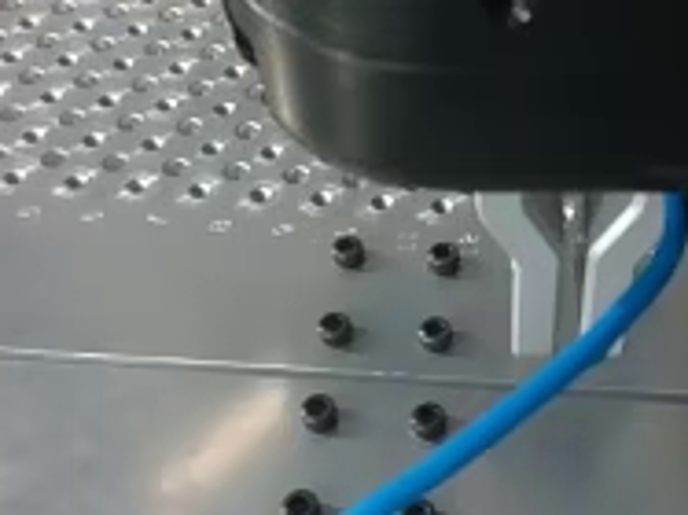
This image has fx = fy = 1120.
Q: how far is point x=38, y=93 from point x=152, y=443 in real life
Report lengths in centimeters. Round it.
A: 16 cm
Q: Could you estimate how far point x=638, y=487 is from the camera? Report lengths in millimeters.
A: 294 mm
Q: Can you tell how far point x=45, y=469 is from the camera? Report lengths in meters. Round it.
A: 0.31 m
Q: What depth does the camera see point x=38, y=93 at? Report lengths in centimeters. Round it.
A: 41 cm
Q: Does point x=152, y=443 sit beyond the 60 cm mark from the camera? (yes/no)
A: No
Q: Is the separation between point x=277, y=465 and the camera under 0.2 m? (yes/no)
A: No
